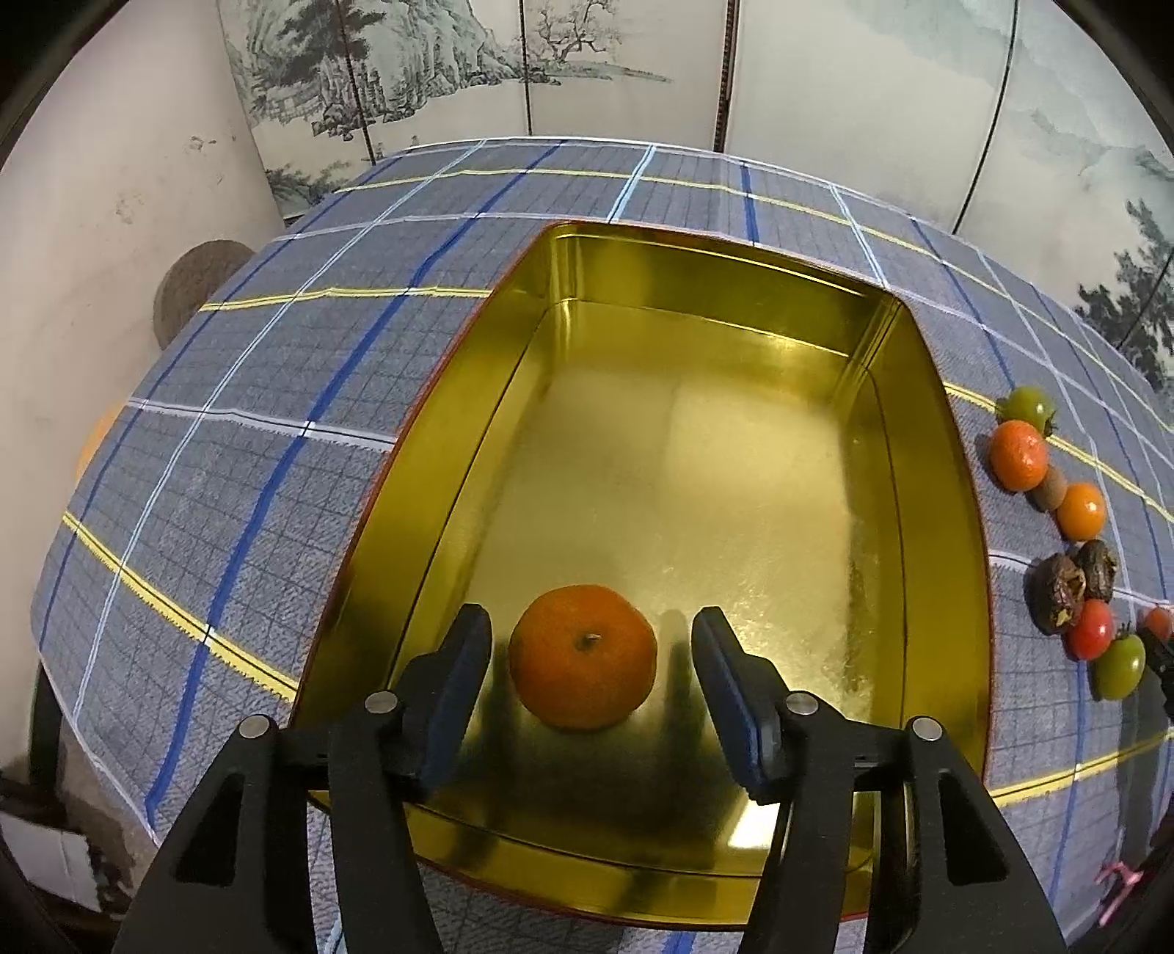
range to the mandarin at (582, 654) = 0.11m
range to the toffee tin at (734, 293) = 0.19m
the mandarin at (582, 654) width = 0.04m
